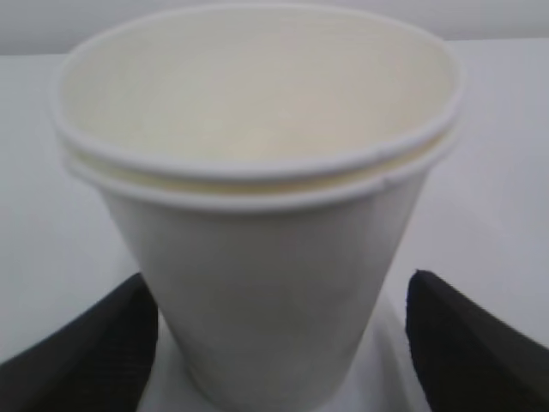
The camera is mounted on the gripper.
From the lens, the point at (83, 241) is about one hundred fifty-six millimetres away.
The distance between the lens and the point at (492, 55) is three hundred five millimetres.
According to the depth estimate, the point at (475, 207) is one hundred seventy-two millimetres from the camera.
